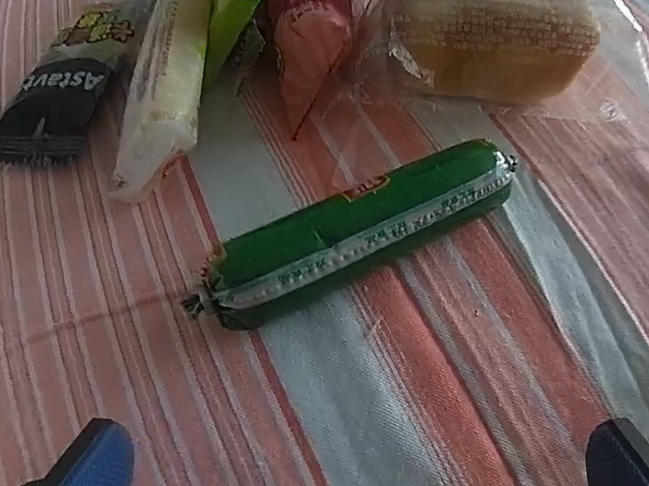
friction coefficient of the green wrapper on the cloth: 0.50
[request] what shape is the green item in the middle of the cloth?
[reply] It's a long cylinder with pinched ends.
[request] Sanity check: how long is the green sausage-shaped snack located at 359,232 really? (Unit: cm) Tell me briefly.
[reply] About 10.2 cm, I think.
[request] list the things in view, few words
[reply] green wrapped tube, several packaged items, striped cloth, gripper tips
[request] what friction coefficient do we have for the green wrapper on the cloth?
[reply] 0.50
[request] What does the green sausage-shaped snack located at 359,232 measure across? (Unit: cm) Tell me briefly.
[reply] Probably around 2.1 cm.
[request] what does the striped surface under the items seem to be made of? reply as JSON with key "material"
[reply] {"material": "fabric"}
